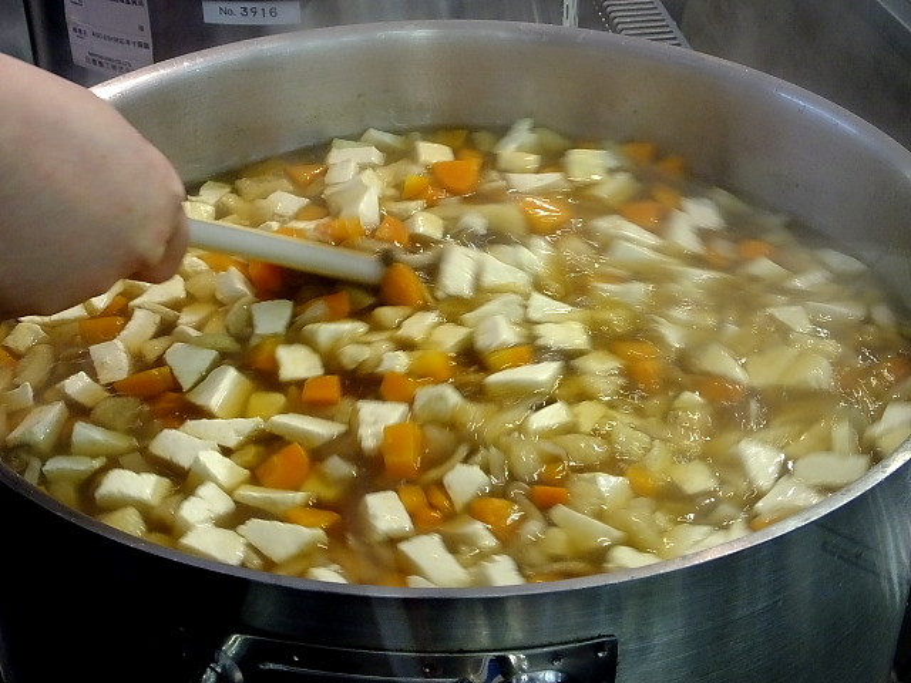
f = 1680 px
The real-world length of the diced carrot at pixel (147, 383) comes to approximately 2.7 centimeters.
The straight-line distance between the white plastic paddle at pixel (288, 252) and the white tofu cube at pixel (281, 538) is 14.7 centimeters.
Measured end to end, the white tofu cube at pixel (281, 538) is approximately 3.5 centimeters.
